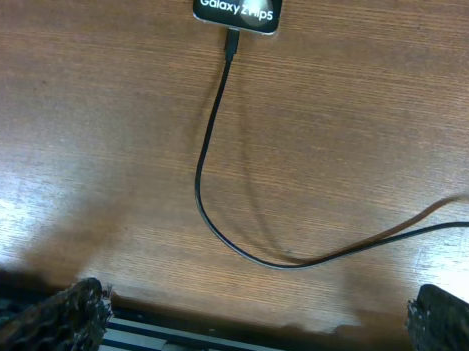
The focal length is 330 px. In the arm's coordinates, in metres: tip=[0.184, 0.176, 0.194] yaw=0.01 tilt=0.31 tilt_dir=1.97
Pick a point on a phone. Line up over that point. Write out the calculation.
Phone: pixel (252, 15)
Where the gripper would land: (289, 185)
Gap right in the picture ≈ -0.034 m
Gap up in the picture ≈ 0.145 m
Picture right, in the arm's axes = (cos(yaw), sin(yaw)) = (cos(0.01), sin(0.01)) = (1.000, 0.010)
Picture up, in the arm's axes = (-sin(yaw), cos(yaw)) = (-0.010, 1.000)
Move = gap right × picture right + gap up × picture up = -0.034 × (1.000, 0.010) + 0.145 × (-0.010, 1.000) = (-0.035, 0.145) m
New position = tip + move = (0.184, 0.176) + (-0.035, 0.145) = (0.149, 0.321) m
Length of the move = √((-0.035)² + 0.145²) = 0.149 m
Lined up to begin with (within 0.02 m)? 0.149 ≥ 0.02, so no
